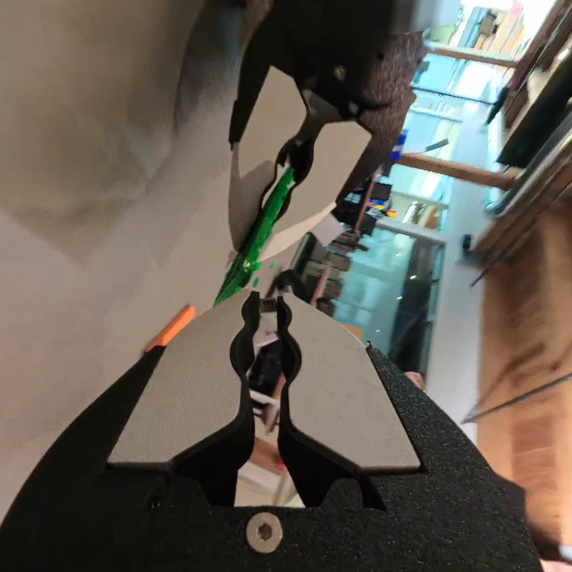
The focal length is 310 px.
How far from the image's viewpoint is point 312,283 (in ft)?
7.86

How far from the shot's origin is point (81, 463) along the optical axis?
0.06 m

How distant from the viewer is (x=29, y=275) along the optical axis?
0.13 m

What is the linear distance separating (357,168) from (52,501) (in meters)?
0.19

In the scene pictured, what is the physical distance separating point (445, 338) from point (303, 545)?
5.28 meters

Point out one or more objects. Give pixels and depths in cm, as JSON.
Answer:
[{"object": "green plate", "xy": [272, 205], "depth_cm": 15.7}]

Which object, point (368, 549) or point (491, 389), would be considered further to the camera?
point (491, 389)

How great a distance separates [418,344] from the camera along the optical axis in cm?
470.4

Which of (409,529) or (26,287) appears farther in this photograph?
(26,287)

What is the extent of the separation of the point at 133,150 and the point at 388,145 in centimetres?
14.1

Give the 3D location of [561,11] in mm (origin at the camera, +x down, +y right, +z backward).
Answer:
(-3480, 3513, -4625)

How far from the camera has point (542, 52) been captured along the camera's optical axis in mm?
4844

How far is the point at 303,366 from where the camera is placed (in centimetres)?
8.6

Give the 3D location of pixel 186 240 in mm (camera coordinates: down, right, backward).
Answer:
(-36, -82, -255)

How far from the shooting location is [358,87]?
177 mm

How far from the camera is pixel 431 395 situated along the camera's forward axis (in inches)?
162.05

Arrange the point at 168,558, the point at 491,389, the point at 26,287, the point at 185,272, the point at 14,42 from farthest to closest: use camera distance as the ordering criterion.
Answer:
the point at 491,389, the point at 185,272, the point at 26,287, the point at 14,42, the point at 168,558

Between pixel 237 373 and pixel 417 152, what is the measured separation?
563.4cm
